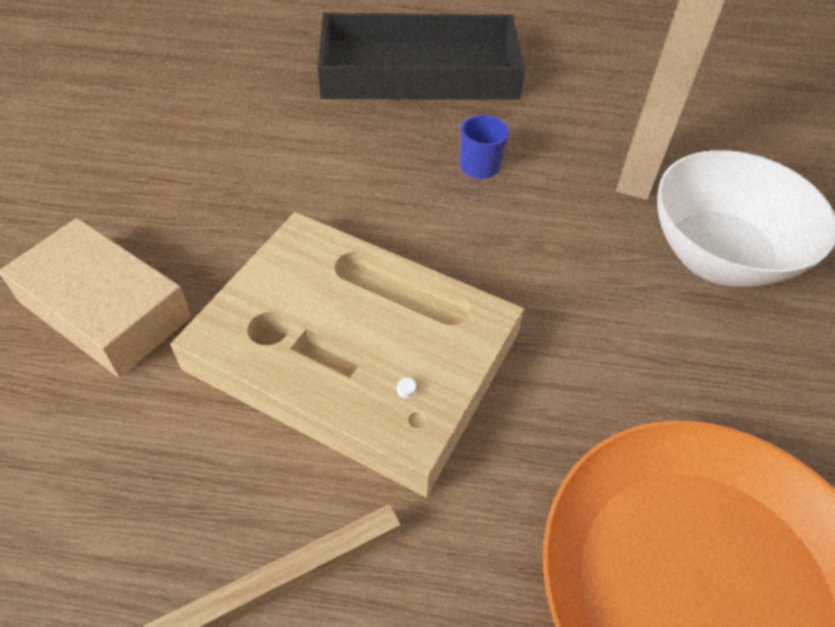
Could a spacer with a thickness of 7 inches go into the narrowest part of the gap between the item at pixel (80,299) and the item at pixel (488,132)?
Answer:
yes
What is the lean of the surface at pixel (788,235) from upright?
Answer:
around 36°
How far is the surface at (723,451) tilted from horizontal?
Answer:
around 42°
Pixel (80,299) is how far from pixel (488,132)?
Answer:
around 15 inches
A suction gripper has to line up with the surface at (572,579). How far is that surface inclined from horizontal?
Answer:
around 37°
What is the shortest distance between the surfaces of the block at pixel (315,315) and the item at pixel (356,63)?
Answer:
around 8 inches
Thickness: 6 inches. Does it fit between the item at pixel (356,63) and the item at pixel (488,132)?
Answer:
no
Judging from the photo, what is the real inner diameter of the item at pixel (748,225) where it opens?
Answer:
around 5 inches
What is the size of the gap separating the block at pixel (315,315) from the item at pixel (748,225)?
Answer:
around 6 inches
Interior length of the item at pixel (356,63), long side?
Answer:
around 8 inches
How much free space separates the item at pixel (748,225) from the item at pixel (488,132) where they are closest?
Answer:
around 6 inches
